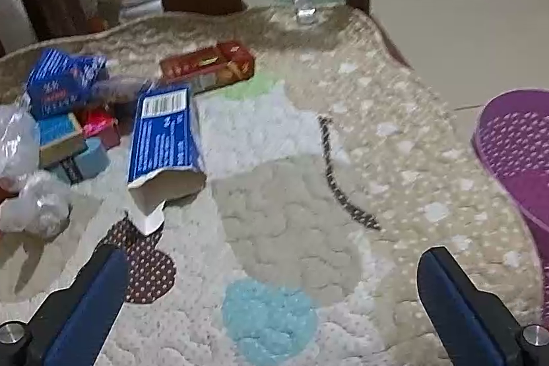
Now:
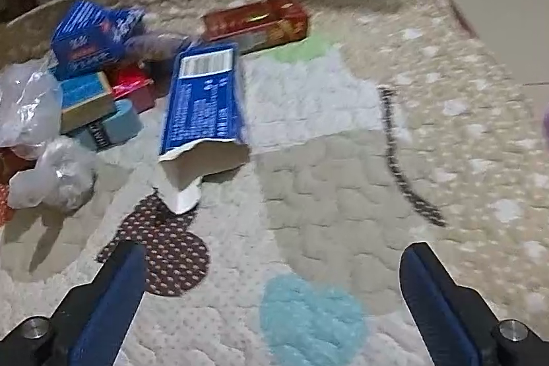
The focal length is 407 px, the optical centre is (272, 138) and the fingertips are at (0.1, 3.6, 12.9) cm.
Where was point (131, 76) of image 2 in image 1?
[98, 117]
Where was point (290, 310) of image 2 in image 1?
[249, 309]
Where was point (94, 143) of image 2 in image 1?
[68, 177]
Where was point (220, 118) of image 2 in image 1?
[178, 150]
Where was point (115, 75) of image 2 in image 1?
[84, 116]
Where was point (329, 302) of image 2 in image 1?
[282, 299]
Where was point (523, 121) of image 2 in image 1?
[449, 134]
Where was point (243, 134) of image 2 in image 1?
[199, 163]
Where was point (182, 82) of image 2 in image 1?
[144, 120]
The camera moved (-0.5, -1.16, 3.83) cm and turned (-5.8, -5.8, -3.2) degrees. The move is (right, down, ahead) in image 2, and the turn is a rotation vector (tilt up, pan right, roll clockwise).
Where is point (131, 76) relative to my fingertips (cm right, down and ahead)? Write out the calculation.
In image 1: (98, 117)
Lens distortion: too large to triangulate
Depth ~ 31.3 cm
Right of the camera ~ -11.4 cm
Down from the camera ~ -5.0 cm
From the fingertips = (right, down, depth) - fingertips = (-11.4, -5.0, 31.3) - (0.1, 3.6, 12.9) = (-11.5, -8.6, 18.4) cm
Between the fingers? no
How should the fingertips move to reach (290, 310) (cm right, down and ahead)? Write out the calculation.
In image 1: (249, 309)
Lens distortion: large, but it mostly cancels out here
Without the rotation = (249, 309) rotated by (5.8, 5.8, 3.2) degrees = (282, 262)
Disparity in y = 262 - 310 = -48 px
Pixels from centre = 262 - 138 = 124 px
Depth = (focal length * move down - pixels from centre * move ahead) / disparity = (407 * (-1.16) - 124 * 3.83) / (-48) = (-472.12 - 474.92) / (-48) = -947.04 / (-48) = 19.7 cm
Right of the camera ~ 0.9 cm
Down from the camera ~ 8.9 cm
From the fingertips = (right, down, depth) - fingertips = (0.9, 8.9, 19.7) - (0.1, 3.6, 12.9) = (0.8, 5.3, 6.8) cm
Between the fingers? no
